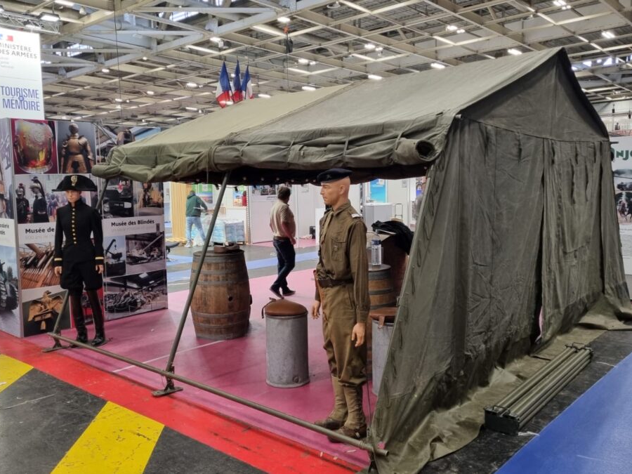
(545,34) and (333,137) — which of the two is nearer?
(333,137)

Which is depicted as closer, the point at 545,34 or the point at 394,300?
the point at 394,300

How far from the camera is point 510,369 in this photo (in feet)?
16.0

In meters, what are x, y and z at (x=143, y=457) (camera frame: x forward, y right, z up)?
(3.64, -1.16, -1.48)

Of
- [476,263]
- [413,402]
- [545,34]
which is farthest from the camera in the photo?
[545,34]

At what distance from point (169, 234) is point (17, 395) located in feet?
51.3

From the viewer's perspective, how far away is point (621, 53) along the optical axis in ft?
48.6

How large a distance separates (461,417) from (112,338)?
172 inches

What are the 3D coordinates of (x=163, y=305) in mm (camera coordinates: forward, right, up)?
(8064, -2260, -1012)

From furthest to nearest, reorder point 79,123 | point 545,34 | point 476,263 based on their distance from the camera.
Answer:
point 545,34 > point 79,123 > point 476,263

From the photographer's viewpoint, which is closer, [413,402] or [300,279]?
[413,402]

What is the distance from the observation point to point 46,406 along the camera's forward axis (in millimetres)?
4552

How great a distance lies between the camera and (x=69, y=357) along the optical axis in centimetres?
584

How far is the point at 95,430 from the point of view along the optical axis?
161 inches

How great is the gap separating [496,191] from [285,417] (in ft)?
8.01

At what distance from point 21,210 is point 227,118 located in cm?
276

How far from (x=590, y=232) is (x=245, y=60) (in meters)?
11.0

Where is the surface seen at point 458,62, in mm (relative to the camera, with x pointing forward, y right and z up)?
(15691, 4098, 5020)

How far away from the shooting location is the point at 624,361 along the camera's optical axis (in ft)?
18.0

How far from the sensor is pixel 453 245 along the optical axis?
3876 millimetres

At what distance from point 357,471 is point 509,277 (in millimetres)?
2264

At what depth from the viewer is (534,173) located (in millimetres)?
5017

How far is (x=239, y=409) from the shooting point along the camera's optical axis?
4.38 m
